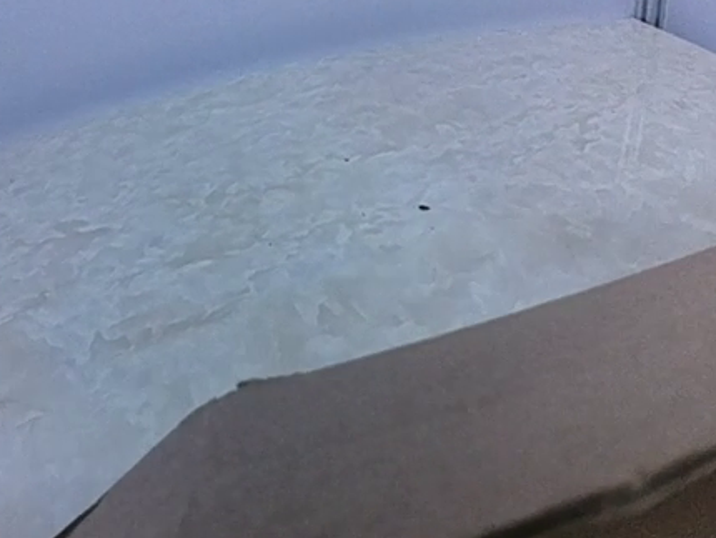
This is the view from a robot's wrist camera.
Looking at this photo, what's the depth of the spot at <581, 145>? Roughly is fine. approximately 15 in
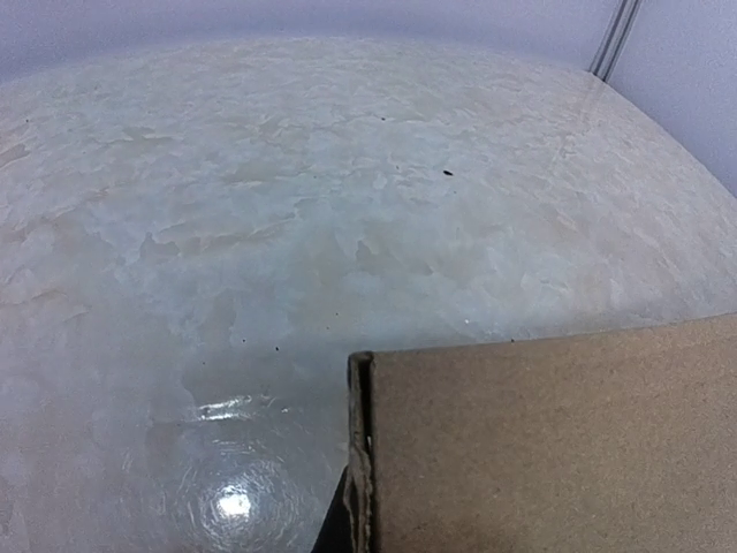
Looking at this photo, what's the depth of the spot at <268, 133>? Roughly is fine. approximately 10 in
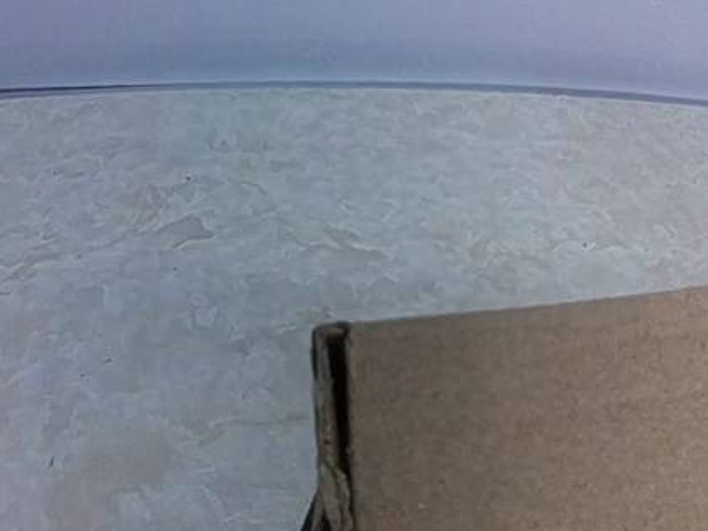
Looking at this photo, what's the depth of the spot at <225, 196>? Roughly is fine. approximately 18 in
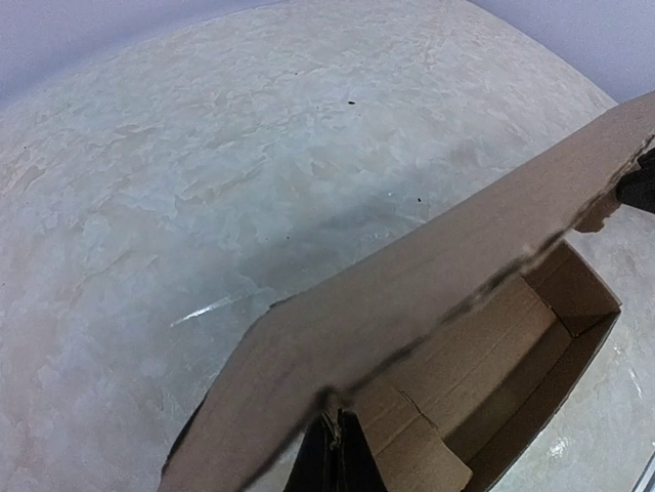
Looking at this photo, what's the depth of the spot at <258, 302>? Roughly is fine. approximately 9 in
